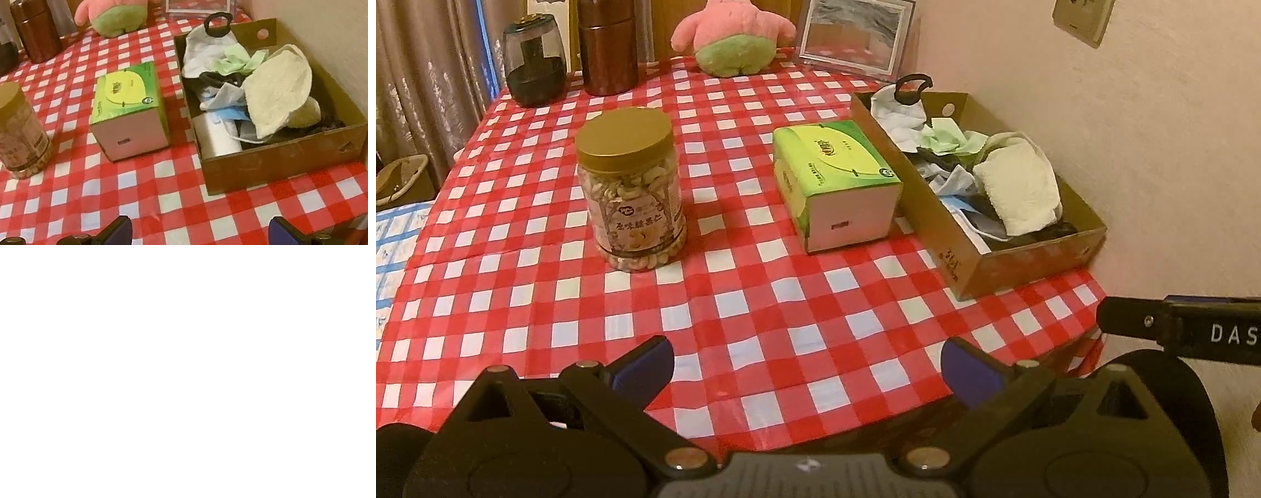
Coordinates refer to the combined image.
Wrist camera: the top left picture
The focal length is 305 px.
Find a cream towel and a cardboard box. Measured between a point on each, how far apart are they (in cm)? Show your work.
Cream towel: at (278, 90), depth ≈ 36.2 cm
Cardboard box: at (286, 159), depth ≈ 34.5 cm
Offset across the image ≈ 8.4 cm
Depth offset = 36.2 - 34.5 = 1.7 cm
Distance = √(offset across the image² + depth offset²) = √(8.4² + 1.7²) = 8.6 cm
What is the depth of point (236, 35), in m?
0.578
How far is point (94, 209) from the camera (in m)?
0.383
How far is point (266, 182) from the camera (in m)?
0.368
